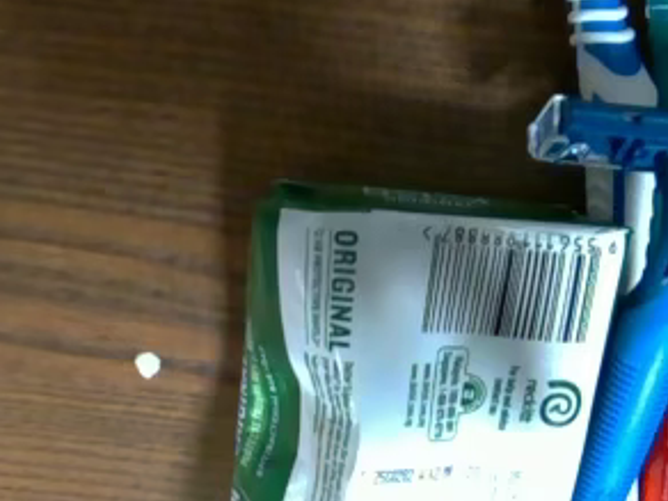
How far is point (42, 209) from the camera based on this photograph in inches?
5.20

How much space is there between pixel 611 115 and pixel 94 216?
87 mm

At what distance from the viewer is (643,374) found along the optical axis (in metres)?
0.121

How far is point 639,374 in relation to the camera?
121mm

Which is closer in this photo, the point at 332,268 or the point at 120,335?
the point at 332,268

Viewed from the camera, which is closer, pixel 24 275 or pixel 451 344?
pixel 451 344

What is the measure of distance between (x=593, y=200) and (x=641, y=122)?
0.066 feet

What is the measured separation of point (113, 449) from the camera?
0.143 metres

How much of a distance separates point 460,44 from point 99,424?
98 mm

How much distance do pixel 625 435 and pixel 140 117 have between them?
98 mm

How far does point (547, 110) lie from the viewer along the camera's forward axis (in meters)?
0.120

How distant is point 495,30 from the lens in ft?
0.441

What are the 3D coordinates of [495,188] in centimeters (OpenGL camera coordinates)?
(2.9, 1.1, -14.0)

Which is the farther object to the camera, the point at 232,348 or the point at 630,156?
the point at 232,348

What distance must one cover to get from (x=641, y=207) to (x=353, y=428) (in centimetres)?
5.6

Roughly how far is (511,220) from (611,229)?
16mm

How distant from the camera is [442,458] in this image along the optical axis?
0.117 m

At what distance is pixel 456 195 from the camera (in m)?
0.138

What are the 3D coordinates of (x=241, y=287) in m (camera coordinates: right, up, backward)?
(-0.018, -0.007, -0.139)

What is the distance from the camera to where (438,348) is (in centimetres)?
11.4

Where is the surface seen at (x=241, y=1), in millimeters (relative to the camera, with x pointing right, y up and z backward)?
(-16, 43, -129)
